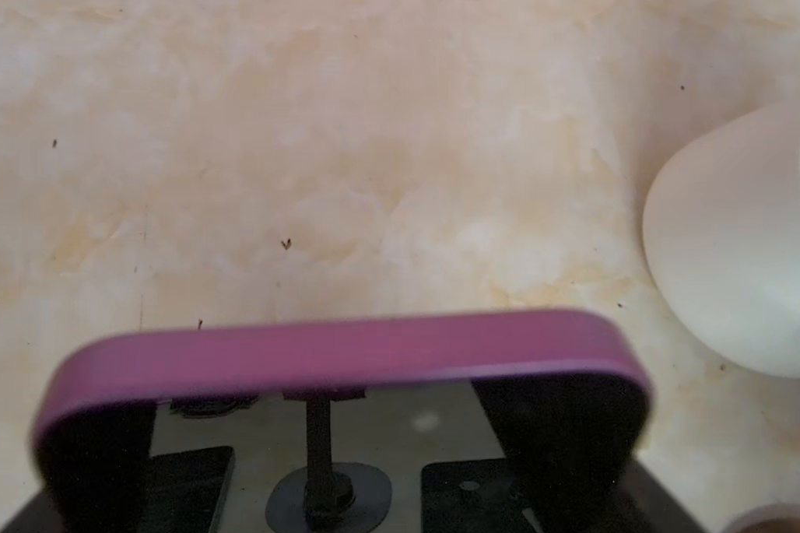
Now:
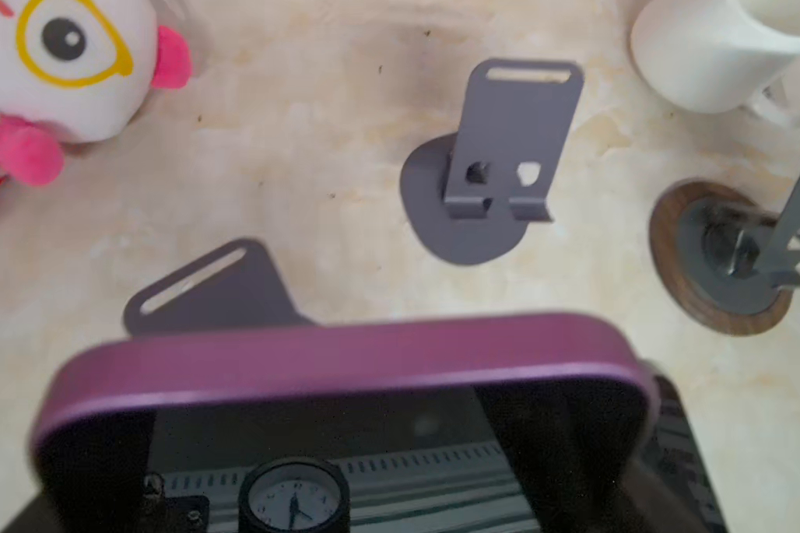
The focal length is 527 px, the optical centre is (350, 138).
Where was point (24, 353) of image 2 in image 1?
out of view
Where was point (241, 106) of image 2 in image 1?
out of view
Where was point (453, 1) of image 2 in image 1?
[334, 176]
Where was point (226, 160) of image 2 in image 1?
out of view
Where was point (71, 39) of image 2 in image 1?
out of view
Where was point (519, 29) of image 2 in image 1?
[446, 217]
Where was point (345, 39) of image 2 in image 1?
[146, 270]
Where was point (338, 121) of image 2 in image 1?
hidden
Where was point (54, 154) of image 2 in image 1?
out of view
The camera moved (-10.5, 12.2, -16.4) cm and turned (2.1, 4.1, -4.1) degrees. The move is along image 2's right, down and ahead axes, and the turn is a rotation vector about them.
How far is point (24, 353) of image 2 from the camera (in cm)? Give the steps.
Same point in image 1: out of view, so can't triangulate
Depth ≈ 28.6 cm
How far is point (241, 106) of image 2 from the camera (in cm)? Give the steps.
Same point in image 1: out of view, so can't triangulate
Depth ≈ 35.5 cm
